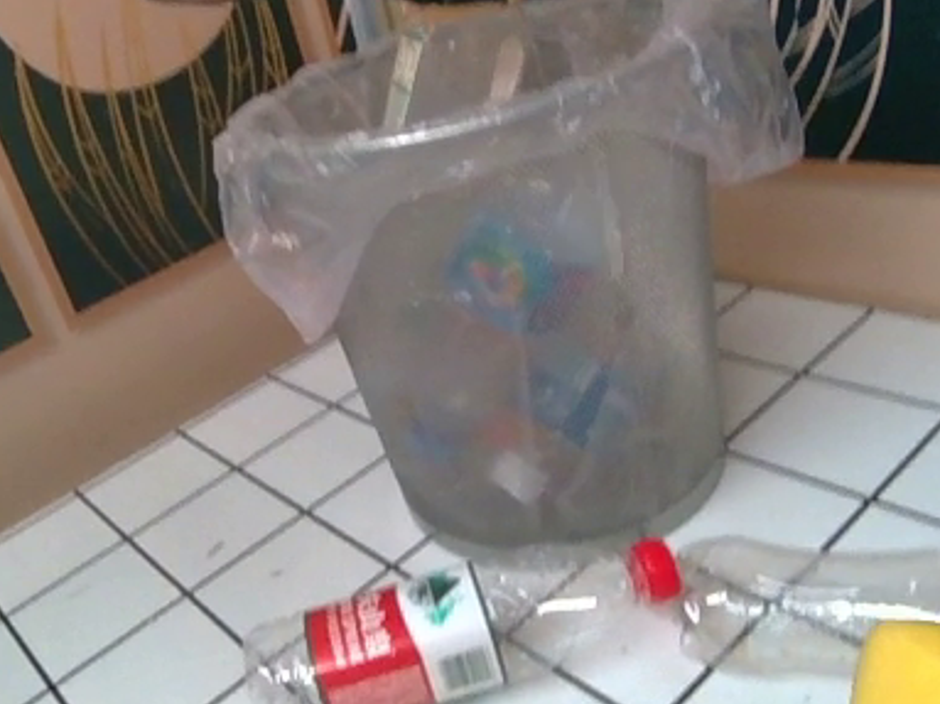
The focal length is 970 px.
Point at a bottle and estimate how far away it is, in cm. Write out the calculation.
Position in the image: (391, 653)
Edge pixels: (252, 696), (673, 564)
Span in pixels = sqrt((673 - 252)**2 + (696 - 564)**2) = 441 px
True span ~ 22.5 cm
Distance from the camera = focal length * true span / span in pixels = 970 * 22.5 / 441 = 49.5 cm
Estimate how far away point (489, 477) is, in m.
0.55
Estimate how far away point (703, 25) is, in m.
0.45
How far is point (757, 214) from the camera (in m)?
0.77
